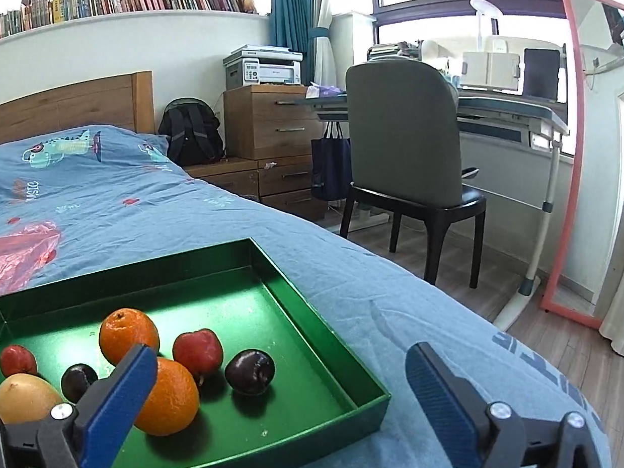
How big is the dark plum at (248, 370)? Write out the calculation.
True size ≈ 2.8 cm
Endpoints: (234, 356), (267, 389)
Size in pixels = √((267 − 234)² + (389 − 356)²) = 47 px
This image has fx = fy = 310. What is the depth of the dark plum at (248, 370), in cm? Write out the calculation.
Depth = focal length × true size / size in pixels = 310 × 2.8 / 47 = 18.5 cm
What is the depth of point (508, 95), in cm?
91.4
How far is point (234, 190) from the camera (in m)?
1.616
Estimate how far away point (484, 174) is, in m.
1.199
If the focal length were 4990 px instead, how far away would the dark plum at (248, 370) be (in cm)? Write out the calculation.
Depth = focal length × true size / size in pixels = 4990 × 2.8 / 47 = 297.3 cm
